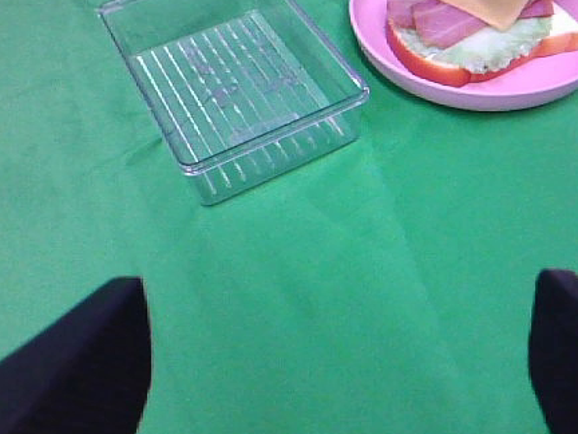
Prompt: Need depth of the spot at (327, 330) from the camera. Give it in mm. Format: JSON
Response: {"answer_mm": 387}

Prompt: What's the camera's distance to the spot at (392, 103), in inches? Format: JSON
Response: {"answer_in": 19.0}

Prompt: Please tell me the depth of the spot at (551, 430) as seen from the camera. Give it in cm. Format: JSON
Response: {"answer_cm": 11.4}

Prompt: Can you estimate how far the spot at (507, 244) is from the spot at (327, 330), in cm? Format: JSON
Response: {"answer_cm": 12.5}

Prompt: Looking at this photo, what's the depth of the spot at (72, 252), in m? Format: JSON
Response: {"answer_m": 0.433}

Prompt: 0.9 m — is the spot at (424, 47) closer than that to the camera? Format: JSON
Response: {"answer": true}

